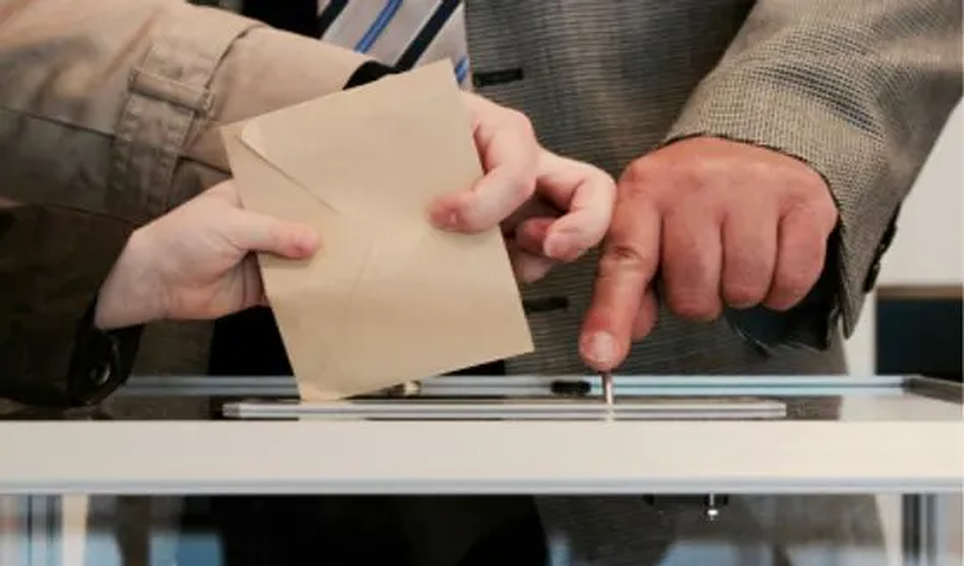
In this image, the depth of point (9, 346) is roughly 1.04 m.
The distance from the camera to the brown paper envelope comes out to 1.00 m.
The distance between the lens and point (378, 246) is 1.00 m.
